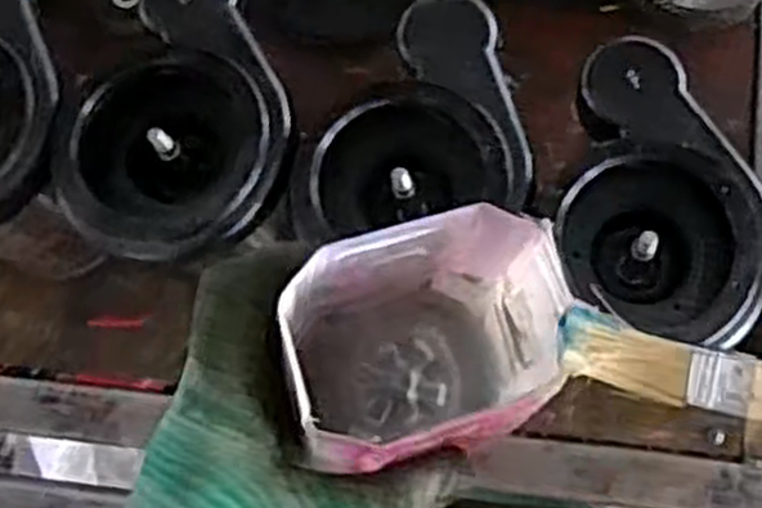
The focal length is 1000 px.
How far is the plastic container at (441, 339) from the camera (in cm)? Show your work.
Endpoints: (282, 370), (572, 296)
Physical size ≈ 11.2 cm
Size in pixels = √((572 − 282)² + (370 − 296)²) = 299 px
Depth = focal length × physical size / size in pixels = 1000 × 11.2 / 299 = 37.5 cm
